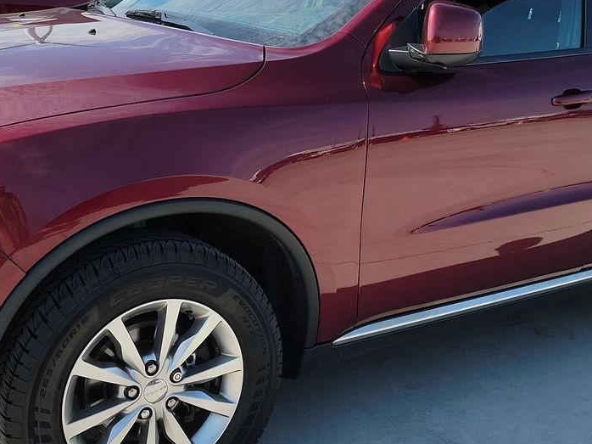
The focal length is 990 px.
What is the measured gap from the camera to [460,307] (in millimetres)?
3367

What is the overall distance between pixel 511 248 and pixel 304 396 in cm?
91

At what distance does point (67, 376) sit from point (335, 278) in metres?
0.88

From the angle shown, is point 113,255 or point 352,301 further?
point 352,301

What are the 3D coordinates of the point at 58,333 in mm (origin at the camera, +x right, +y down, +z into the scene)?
(-580, 270, 2440)

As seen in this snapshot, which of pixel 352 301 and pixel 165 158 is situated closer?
pixel 165 158

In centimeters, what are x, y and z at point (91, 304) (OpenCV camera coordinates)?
(-51, 20, 246)

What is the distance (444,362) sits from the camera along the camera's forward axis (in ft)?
12.9

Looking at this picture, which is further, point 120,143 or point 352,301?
point 352,301

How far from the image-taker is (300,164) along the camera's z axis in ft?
9.19

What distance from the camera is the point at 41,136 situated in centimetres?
238

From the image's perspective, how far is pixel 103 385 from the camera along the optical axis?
8.74 ft

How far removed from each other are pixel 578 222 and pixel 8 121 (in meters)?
2.15

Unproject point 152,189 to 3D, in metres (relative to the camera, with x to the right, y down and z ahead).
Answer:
(-0.37, -0.08, 2.52)

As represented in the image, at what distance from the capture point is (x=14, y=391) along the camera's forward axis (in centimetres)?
244

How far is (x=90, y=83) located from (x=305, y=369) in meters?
1.12

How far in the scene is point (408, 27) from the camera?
3046 mm

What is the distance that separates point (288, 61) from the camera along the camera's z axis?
2.86m

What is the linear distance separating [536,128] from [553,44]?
1.16ft

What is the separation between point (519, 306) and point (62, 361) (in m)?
1.84

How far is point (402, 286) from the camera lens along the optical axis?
3.19 meters
